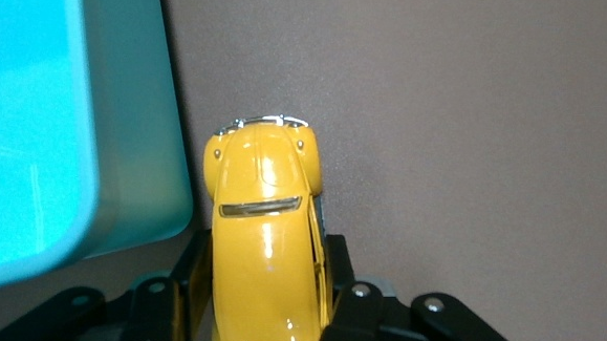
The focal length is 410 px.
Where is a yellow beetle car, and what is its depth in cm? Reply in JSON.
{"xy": [262, 172], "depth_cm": 14.9}
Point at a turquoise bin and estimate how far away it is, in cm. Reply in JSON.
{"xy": [50, 156], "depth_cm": 18.7}
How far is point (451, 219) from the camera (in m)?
0.173
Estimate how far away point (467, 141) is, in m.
0.182
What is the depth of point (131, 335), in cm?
9.1
